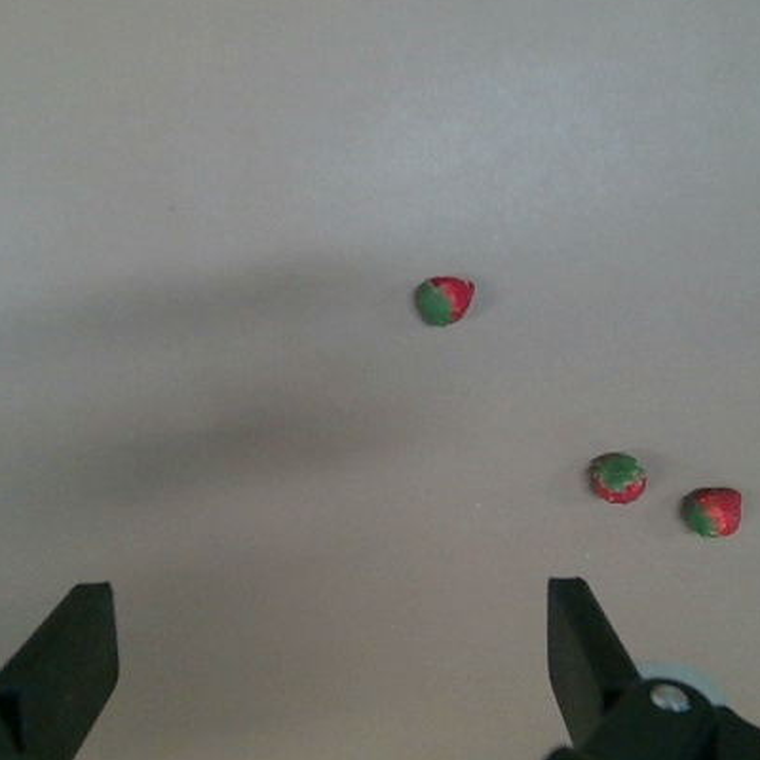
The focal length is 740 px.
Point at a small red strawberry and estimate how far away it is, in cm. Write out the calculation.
Pixel: (711, 512)
Edge pixels: (712, 489), (712, 536)
Apparent size = 536 - 489 = 47 px
Real size: about 3.1 cm
Depth = focal length * real size / apparent size = 740 * 3.1 / 47 = 48.8 cm
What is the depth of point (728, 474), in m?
0.502
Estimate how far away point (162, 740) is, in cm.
52.7
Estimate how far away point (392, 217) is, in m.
0.471
